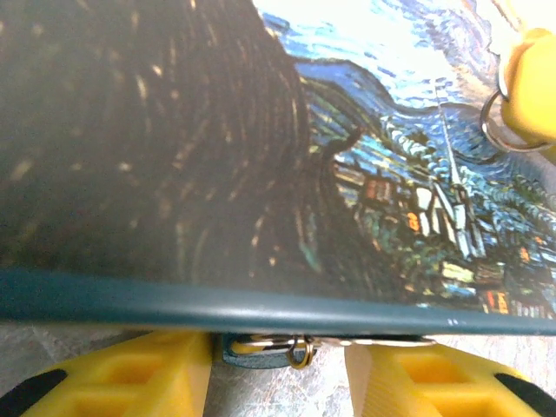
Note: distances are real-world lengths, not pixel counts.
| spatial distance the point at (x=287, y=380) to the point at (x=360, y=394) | 4 centimetres |
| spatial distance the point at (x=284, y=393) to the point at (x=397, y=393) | 6 centimetres |
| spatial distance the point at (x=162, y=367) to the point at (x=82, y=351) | 3 centimetres |
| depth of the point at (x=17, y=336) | 8 centimetres |
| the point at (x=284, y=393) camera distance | 11 centimetres |
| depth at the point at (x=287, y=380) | 11 centimetres |
